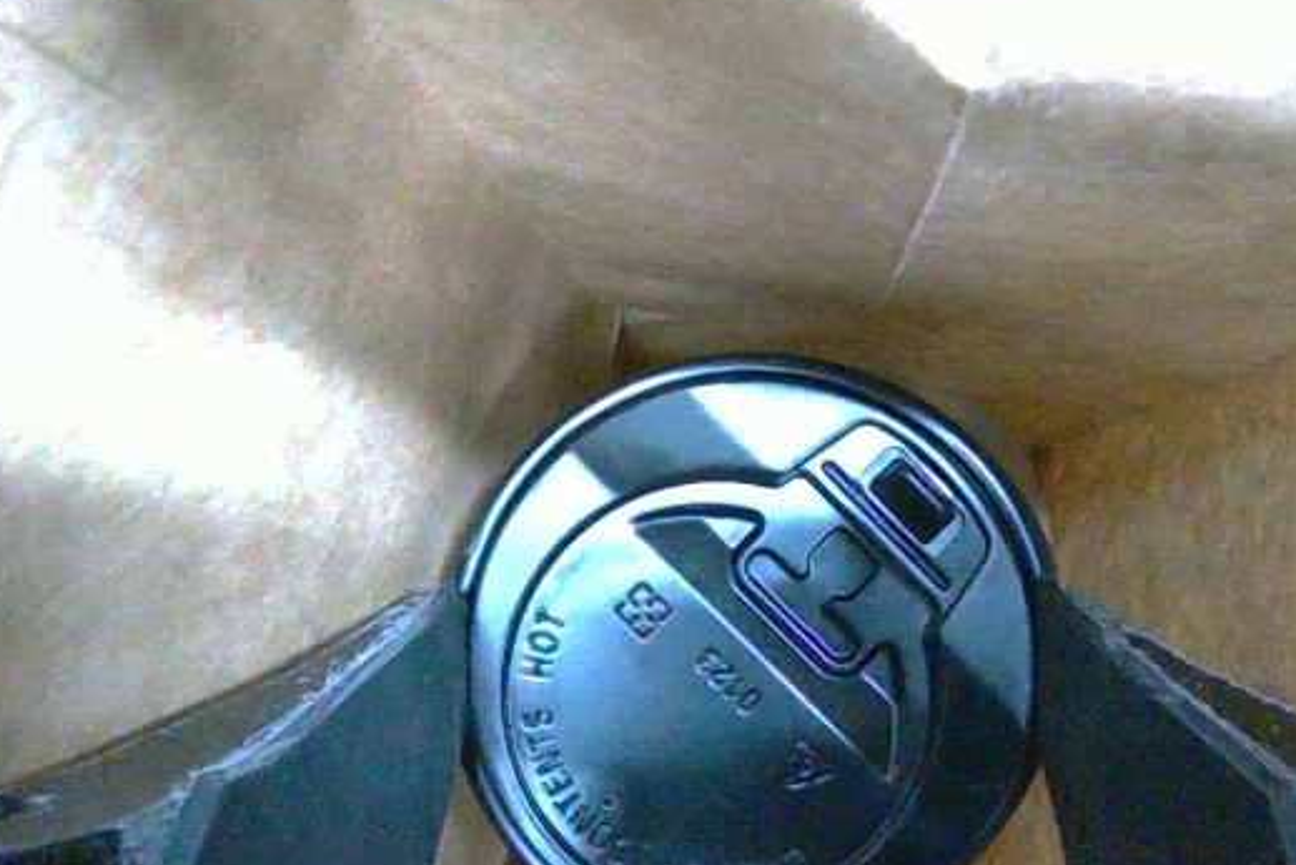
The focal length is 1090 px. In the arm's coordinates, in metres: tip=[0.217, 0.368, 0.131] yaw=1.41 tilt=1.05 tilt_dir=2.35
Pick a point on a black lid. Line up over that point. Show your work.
Black lid: at (760, 557)
Going straight down, the gripper lands at: (747, 609)
Gap right in the picture ≈ -0.003 m
Gap up in the picture ≈ 0.009 m
Picture right, in the arm's axes = (cos(yaw), sin(yaw)) = (cos(1.41), sin(1.41)) = (0.160, 0.987)
Picture up, in the arm's axes = (-sin(yaw), cos(yaw)) = (-0.987, 0.160)
Move = gap right × picture right + gap up × picture up = -0.003 × (0.160, 0.987) + 0.009 × (-0.987, 0.160) = (-0.009, -0.002) m
Goal = tip + move = (0.217, 0.368) + (-0.009, -0.002) = (0.208, 0.366) m
Length of the move = √((-0.009)² + (-0.002)²) = 0.009 m
Lined up already (within 0.02 m)? 0.009 < 0.02, so yes
